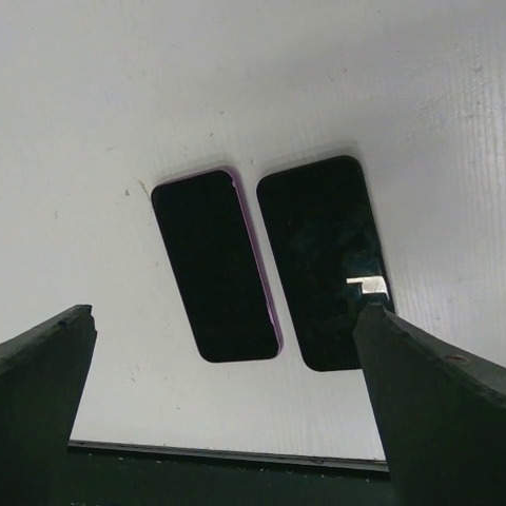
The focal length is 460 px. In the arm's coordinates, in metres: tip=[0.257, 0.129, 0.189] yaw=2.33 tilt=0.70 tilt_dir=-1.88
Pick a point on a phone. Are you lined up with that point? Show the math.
Phone: pixel (198, 200)
Going straight down, the gripper lands at: (327, 217)
Gap right in the image ≈ -0.094 m
Gap up in the image ≈ 0.007 m
Image right, in the arm's axes = (cos(yaw), sin(yaw)) = (cos(2.33), sin(2.33)) = (-0.688, 0.725)
Image up, in the arm's axes = (-sin(yaw), cos(yaw)) = (-0.725, -0.688)
Move = gap right × image right + gap up × image up = -0.094 × (-0.688, 0.725) + 0.007 × (-0.725, -0.688) = (0.060, -0.073) m
Target = tip + move = (0.257, 0.129) + (0.060, -0.073) = (0.317, 0.056) m
Length of the move = √(0.060² + (-0.073)²) = 0.094 m
Lined up (within 0.02 m)? 0.094 ≥ 0.02, so no
